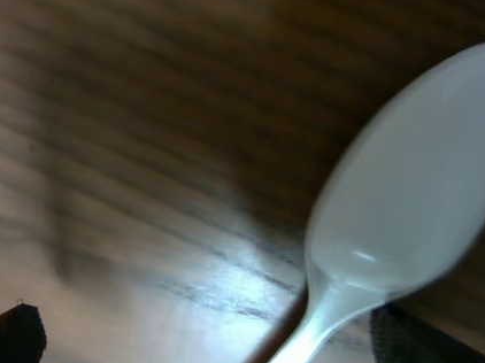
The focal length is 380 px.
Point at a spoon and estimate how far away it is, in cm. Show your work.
Pixel: (406, 201)
Opposite edges: (325, 186), (447, 270)
Size in the image = sqrt((447 - 325)**2 + (270 - 186)**2) = 148 px
Real size ~ 3.6 cm
Depth = focal length * real size / size in the image = 380 * 3.6 / 148 = 9.2 cm
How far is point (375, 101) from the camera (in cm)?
7.9
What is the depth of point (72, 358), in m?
0.120
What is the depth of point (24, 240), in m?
0.107
